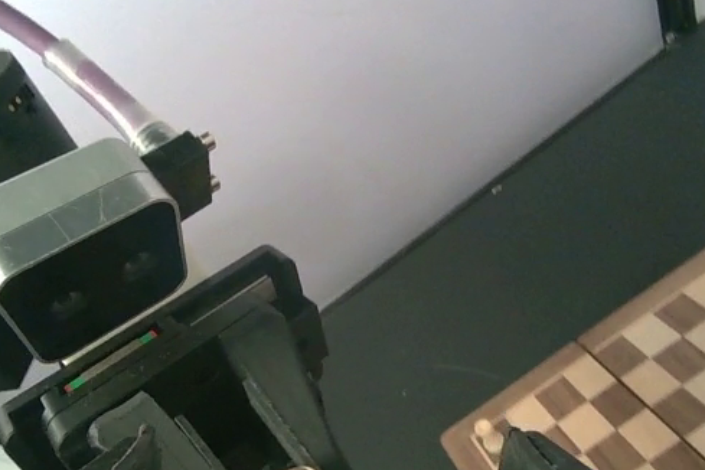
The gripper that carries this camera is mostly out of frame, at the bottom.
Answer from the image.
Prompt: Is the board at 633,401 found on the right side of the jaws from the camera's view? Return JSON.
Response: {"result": true}

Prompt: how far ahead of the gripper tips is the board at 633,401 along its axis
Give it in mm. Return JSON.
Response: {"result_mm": 268}

